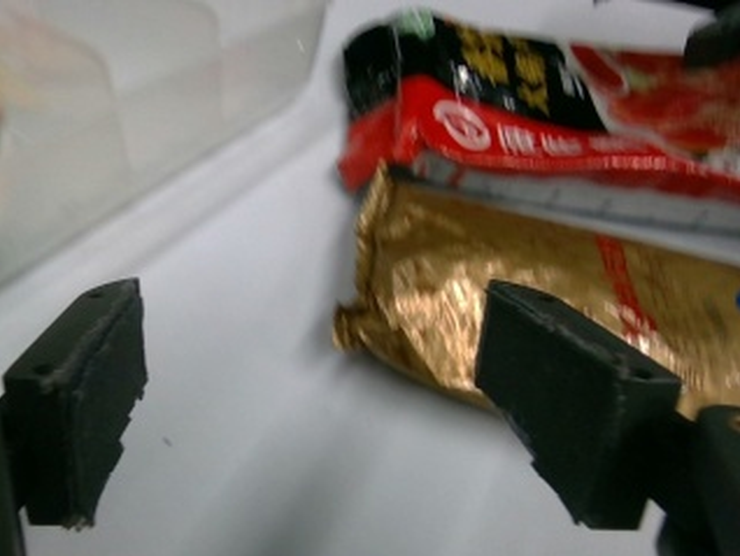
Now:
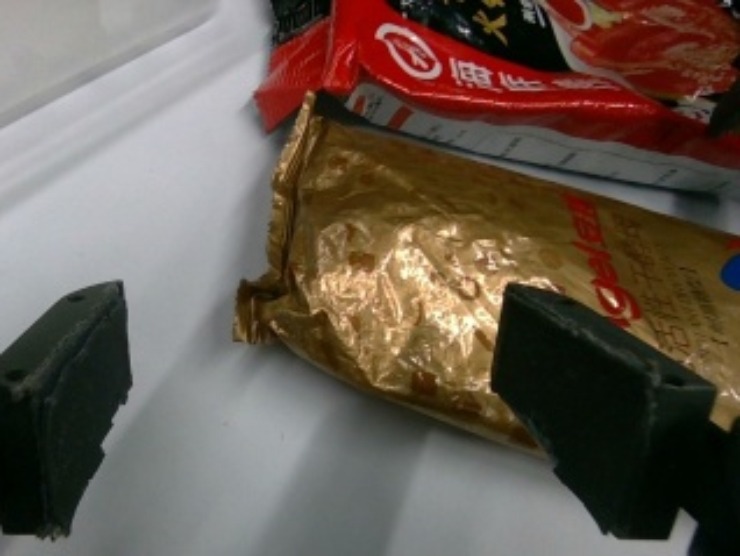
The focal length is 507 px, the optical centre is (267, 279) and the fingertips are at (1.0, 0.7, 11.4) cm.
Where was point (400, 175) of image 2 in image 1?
[456, 223]
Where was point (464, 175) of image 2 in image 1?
[508, 223]
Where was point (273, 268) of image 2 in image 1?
[360, 294]
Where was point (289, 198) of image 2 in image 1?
[369, 243]
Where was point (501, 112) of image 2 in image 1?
[542, 173]
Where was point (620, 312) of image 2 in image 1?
[638, 329]
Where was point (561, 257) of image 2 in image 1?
[589, 284]
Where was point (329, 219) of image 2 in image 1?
[400, 257]
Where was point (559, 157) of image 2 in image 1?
[598, 204]
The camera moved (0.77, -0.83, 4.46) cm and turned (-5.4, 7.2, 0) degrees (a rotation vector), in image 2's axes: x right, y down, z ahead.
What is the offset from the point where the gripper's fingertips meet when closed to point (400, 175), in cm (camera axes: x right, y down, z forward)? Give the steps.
In image 1: (456, 223)
Lens distortion: small, but the parallax is too slight for a reliable depth
Depth ≈ 14.1 cm
Right of the camera = (x − centre x) × depth ÷ focal length = (400 − 267) × 14.1 ÷ 507 = 3.7 cm
Down from the camera = (y − centre y) × depth ÷ focal length = (175 − 279) × 14.1 ÷ 507 = -2.9 cm
From the fingertips = (right, down, depth) − fingertips = (3.7, -2.9, 14.1) − (1.0, 0.7, 11.4) = (2.7, -3.6, 2.7) cm
Between the fingers? no
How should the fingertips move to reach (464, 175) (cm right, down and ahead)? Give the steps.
In image 1: (508, 223)
Lens distortion: small
Without the rotation = (508, 223) rotated by (5.4, -7.2, 0) degrees = (437, 178)
Disparity in x = 437 − 464 = -27 px
Pixels from centre = 437 − 267 = 170 px
Depth = (focal length × move right − pixels from centre × move ahead) ÷ disparity = (507 × 0.77 − 170 × 4.46) ÷ (-27) = (390.39 − 758.2) ÷ (-27) = -367.81 ÷ (-27) = 13.6 cm
Right of the camera = (x − centre x) × depth ÷ focal length = (464 − 267) × 13.6 ÷ 507 = 5.3 cm
Down from the camera = (y − centre y) × depth ÷ focal length = (175 − 279) × 13.6 ÷ 507 = -2.8 cm
From the fingertips = (right, down, depth) − fingertips = (5.3, -2.8, 13.6) − (1.0, 0.7, 11.4) = (4.3, -3.5, 2.2) cm
Between the fingers? no
